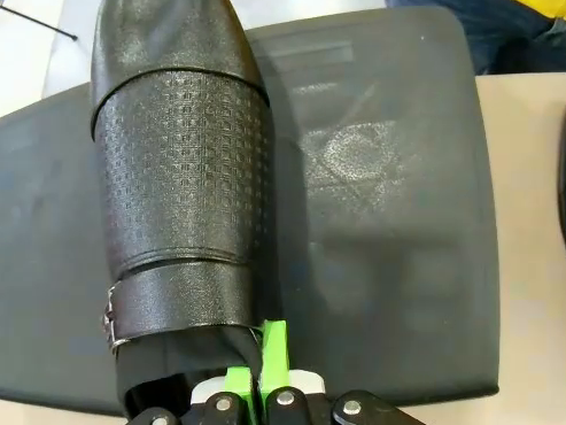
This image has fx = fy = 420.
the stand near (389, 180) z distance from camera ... 0.243 m.
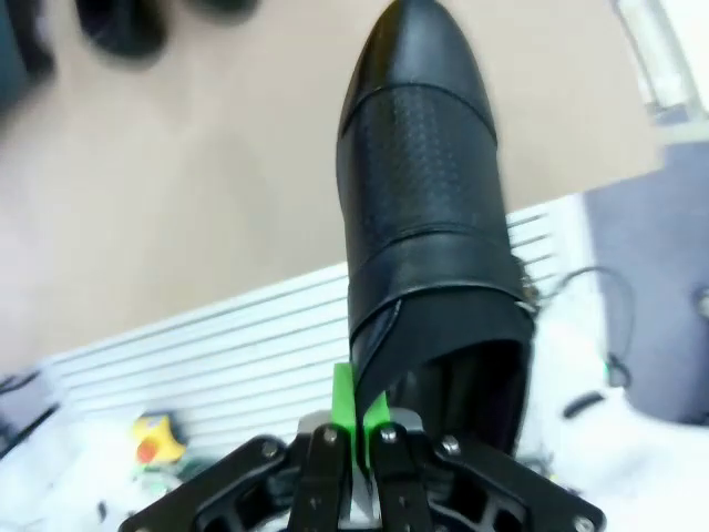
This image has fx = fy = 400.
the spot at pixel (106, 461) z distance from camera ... 0.594 m.
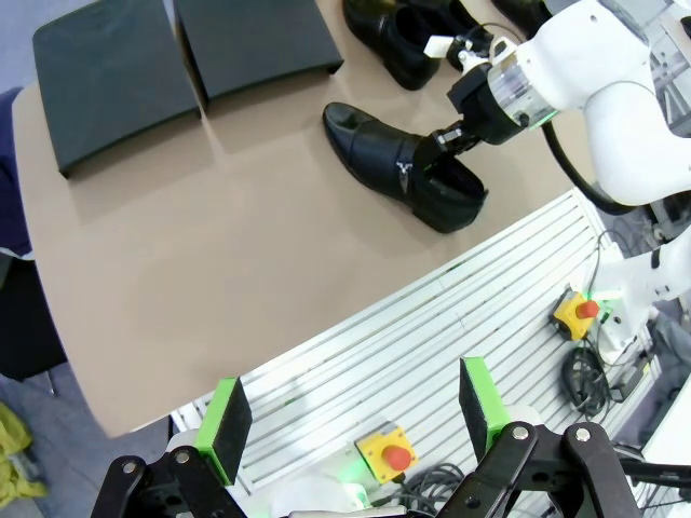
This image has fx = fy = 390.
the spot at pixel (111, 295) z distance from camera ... 0.455 m.
